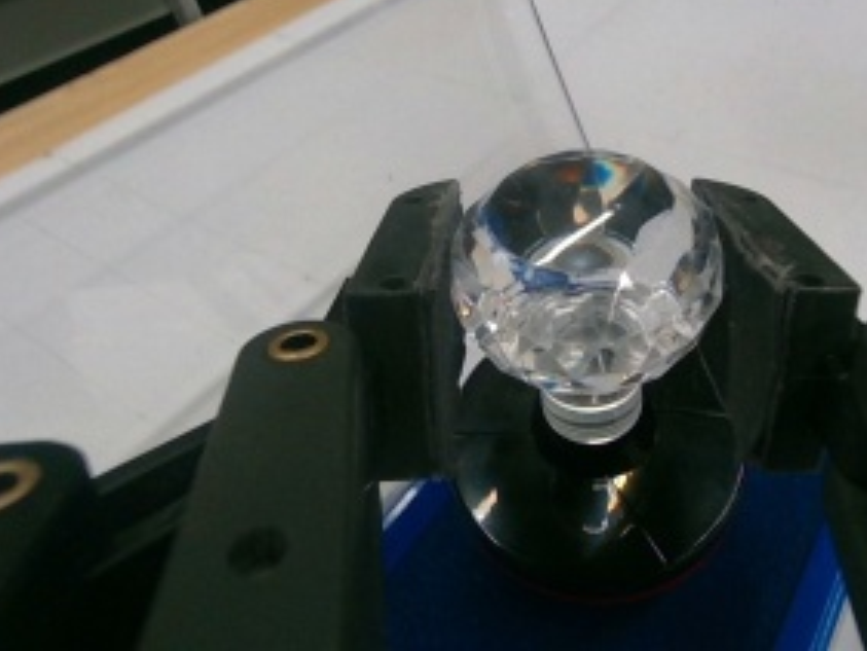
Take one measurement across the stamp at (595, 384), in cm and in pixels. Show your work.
Physical size ≈ 6.4 cm
Edges: (592, 152), (598, 596)
Apparent size = √((598 − 592)² + (596 − 152)²) = 444 px
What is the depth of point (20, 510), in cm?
5.3
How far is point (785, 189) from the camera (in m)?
0.22
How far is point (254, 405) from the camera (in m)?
0.06
